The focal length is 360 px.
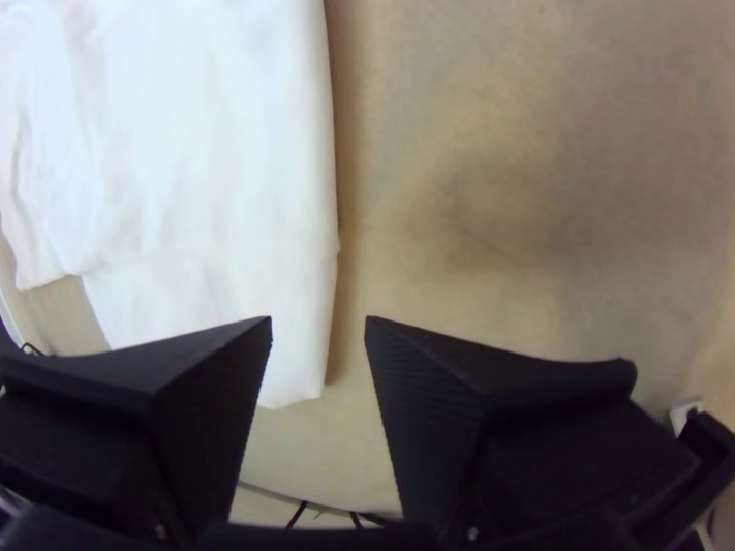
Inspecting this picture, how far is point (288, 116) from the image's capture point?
0.402 ft

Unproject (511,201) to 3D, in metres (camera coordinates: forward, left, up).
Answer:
(0.113, -0.050, 0.024)

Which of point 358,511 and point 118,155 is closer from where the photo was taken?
point 118,155

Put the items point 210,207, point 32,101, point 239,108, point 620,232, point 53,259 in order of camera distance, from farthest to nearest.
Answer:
point 53,259 > point 32,101 > point 210,207 > point 239,108 > point 620,232

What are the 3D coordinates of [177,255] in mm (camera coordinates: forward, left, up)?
(178, 106, 9)

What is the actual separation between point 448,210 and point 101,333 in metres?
0.330

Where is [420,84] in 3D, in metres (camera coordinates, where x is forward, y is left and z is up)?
(0.105, -0.019, 0.062)

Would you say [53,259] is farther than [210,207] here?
Yes

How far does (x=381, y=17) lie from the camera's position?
3.82 inches

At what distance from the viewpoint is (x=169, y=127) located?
0.144m

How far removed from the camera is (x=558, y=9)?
7.8 centimetres

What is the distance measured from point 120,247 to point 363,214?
0.583 ft

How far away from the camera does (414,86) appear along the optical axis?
10.6 cm

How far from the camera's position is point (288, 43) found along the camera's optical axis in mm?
109

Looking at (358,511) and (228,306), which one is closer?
(228,306)

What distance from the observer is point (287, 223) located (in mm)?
145

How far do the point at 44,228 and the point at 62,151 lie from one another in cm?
12.0

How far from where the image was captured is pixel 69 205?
0.208m

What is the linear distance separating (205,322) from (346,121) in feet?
0.465

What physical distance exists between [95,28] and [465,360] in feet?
0.835

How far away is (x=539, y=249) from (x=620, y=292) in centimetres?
4.1

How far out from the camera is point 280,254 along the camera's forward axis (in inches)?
6.00

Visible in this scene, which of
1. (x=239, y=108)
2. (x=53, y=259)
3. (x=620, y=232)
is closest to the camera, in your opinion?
(x=620, y=232)
